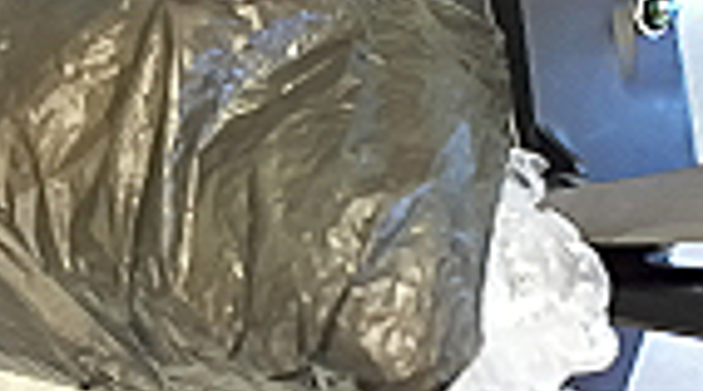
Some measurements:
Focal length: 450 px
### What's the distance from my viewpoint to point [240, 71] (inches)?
5.3 in

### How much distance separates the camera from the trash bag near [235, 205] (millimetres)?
130 mm

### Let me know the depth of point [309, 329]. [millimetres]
130 mm

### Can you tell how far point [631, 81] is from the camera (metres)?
0.536 m

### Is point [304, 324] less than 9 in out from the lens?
Yes

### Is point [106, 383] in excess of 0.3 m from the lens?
No

